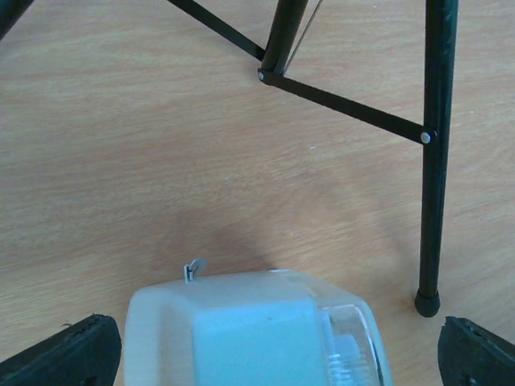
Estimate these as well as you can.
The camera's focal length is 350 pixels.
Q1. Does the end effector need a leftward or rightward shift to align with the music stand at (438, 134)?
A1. right

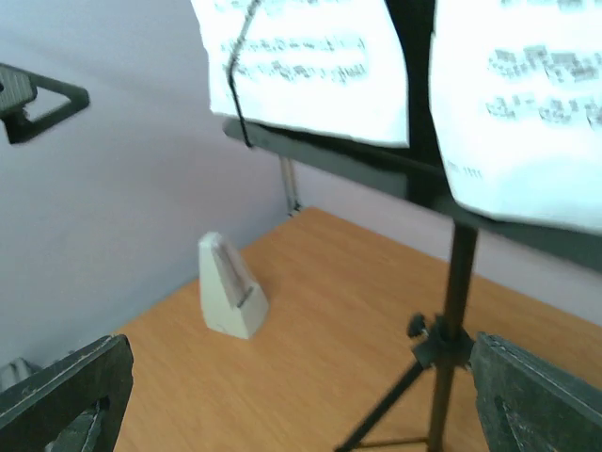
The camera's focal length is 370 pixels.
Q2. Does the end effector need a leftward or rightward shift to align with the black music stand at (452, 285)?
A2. right

